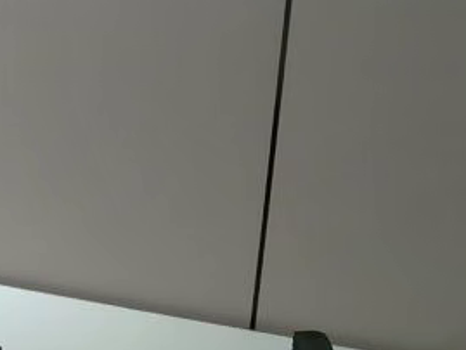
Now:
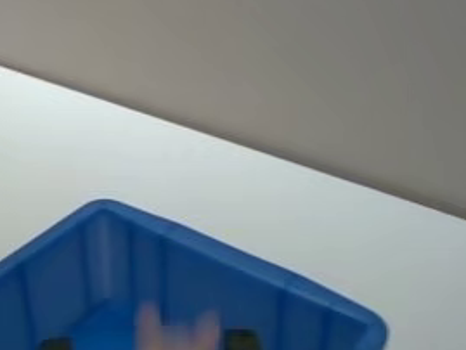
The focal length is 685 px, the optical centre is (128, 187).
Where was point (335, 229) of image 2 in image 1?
[37, 340]
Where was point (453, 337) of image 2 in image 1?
out of view
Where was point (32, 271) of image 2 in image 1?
out of view
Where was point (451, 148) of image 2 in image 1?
[121, 254]
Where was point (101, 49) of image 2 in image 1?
out of view
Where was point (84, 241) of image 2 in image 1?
out of view
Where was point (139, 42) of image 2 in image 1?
out of view
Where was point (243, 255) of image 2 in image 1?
out of view
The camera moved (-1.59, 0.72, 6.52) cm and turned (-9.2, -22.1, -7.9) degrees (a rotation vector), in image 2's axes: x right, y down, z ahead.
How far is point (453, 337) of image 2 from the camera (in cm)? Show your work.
In image 1: out of view, so can't triangulate
Estimated depth ~ 39.9 cm
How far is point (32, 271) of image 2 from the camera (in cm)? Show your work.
In image 1: out of view, so can't triangulate
Estimated depth ~ 36.5 cm
